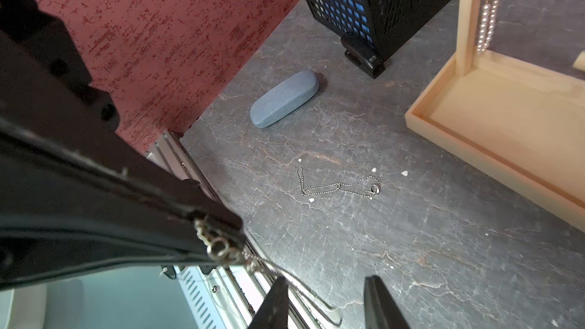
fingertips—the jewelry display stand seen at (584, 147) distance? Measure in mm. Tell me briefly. Distance from the fingertips to the jewelry display stand: 397mm.
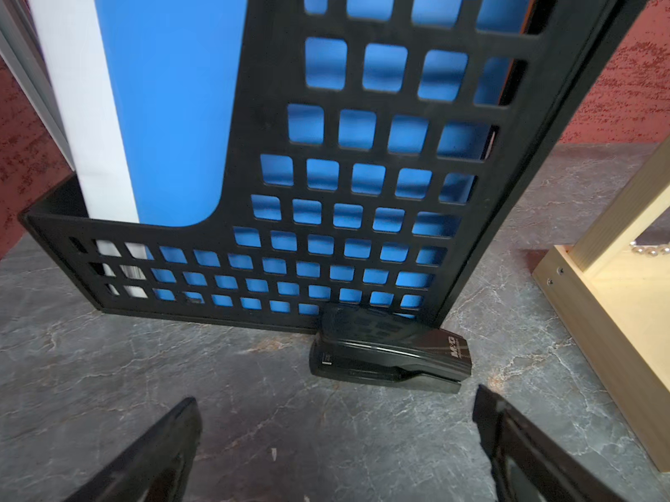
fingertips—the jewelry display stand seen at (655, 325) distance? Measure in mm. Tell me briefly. Distance from the fingertips to the jewelry display stand: 304mm.
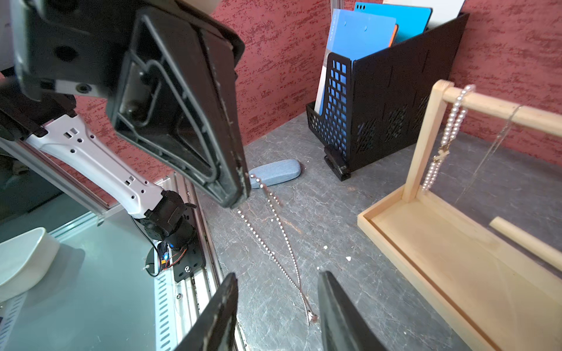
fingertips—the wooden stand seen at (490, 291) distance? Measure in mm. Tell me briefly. Distance from the fingertips to the wooden stand: 415mm.
